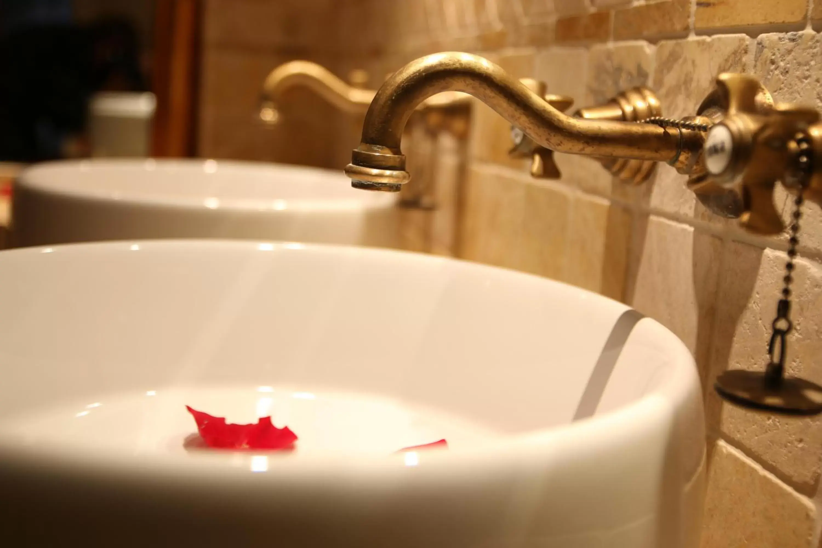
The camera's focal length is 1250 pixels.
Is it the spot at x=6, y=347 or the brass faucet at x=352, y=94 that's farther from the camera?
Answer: brass faucet at x=352, y=94
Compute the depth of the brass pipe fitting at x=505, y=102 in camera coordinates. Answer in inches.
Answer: 22.2
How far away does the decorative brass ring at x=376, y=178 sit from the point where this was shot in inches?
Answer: 22.0
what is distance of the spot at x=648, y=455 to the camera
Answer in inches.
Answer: 18.7
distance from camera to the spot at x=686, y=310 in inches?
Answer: 25.5
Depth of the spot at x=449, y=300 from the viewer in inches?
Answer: 26.4
